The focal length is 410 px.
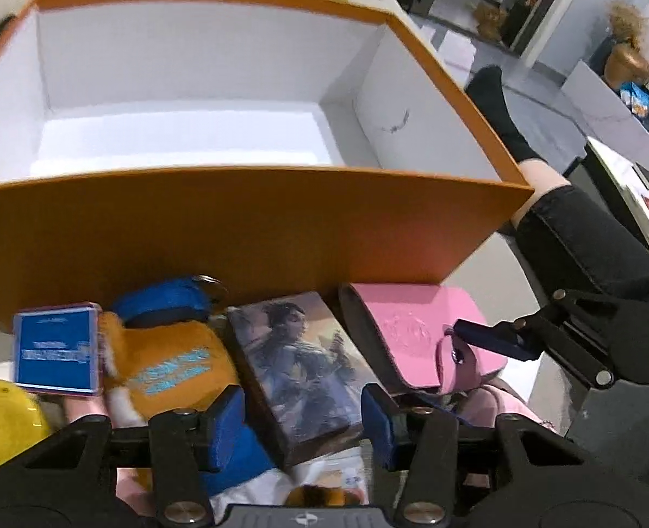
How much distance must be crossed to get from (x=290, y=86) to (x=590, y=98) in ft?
8.061

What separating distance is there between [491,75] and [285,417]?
58.4cm

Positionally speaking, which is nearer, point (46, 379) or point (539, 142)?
point (46, 379)

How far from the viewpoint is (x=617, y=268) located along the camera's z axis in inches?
11.49

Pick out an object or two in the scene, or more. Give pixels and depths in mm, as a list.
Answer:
- book (304, 370): 178 mm

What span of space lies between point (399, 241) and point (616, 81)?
2503 millimetres

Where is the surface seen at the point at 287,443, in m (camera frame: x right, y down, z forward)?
(-0.015, 0.073, 0.153)

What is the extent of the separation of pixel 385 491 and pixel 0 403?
0.192 m

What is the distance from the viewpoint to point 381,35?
0.929ft

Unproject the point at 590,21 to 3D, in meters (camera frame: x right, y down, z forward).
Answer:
(1.667, -1.551, 1.798)

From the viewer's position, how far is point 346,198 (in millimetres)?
162

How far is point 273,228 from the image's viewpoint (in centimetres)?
16.5

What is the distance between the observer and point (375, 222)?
0.598ft

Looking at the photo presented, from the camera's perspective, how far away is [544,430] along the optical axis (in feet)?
0.264

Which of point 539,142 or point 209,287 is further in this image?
point 539,142

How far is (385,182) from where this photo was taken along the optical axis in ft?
0.526

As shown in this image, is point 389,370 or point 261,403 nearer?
point 261,403

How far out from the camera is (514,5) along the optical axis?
2283 mm
